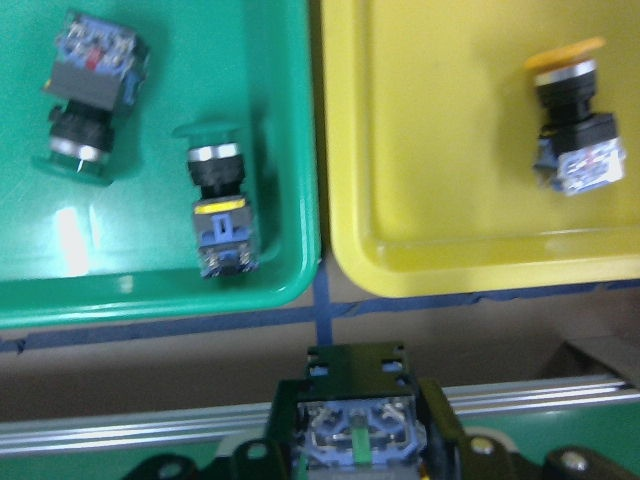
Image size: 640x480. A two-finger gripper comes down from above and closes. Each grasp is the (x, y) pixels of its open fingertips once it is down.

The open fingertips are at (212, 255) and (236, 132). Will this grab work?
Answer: No

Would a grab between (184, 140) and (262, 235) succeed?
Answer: No

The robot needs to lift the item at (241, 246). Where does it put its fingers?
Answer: [[178, 202], [273, 190]]

